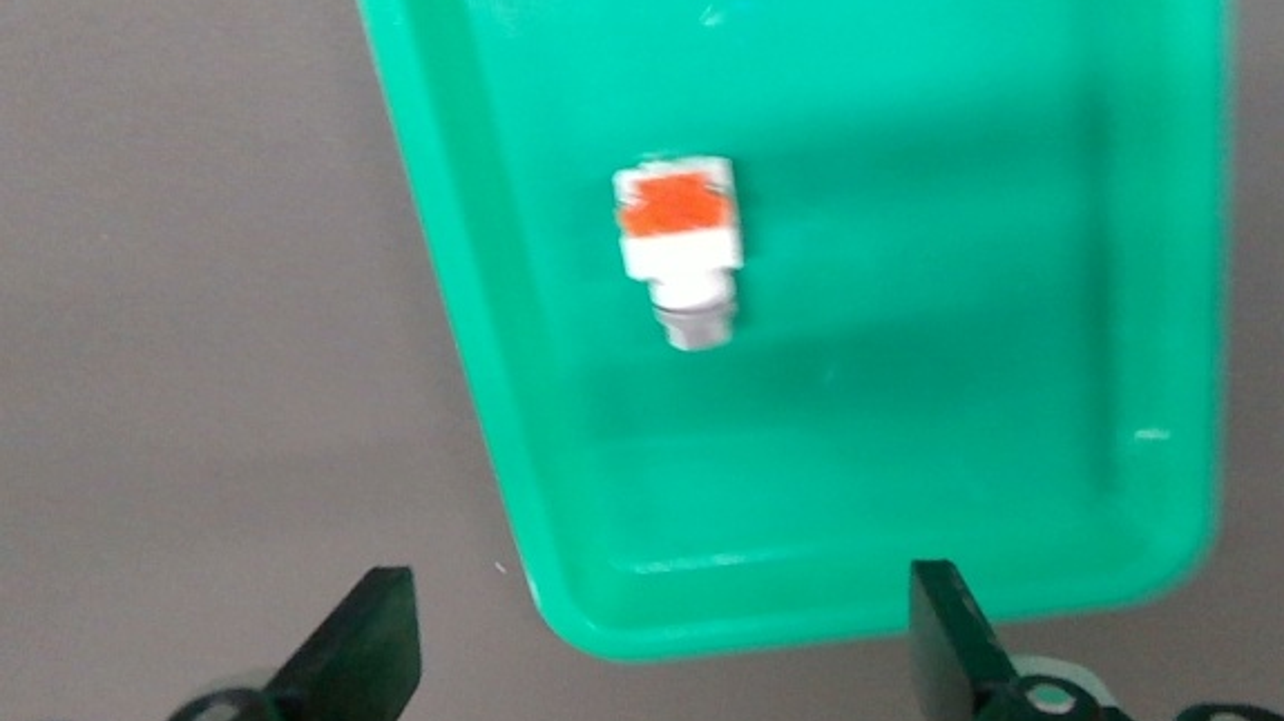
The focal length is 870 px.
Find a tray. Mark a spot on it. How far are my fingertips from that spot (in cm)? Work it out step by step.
Where the fingertips would meet: at (666, 622), depth ≈ 16.4 cm
Tray: at (961, 150), depth ≈ 30.4 cm
Ahead = object depth - fingertip depth = 30.4 - 16.4 = 14.0 cm
Right of the fingertips ≈ 9.5 cm
Down from the fingertips ≈ -11.3 cm
Total distance = sqrt(ahead^2 + right^2 + down^2) = sqrt(14.0^2 + 9.5^2 + (-11.3)^2) = 20.3 cm
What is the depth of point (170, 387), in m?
0.347
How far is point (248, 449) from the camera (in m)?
0.356
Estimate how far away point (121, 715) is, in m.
0.409
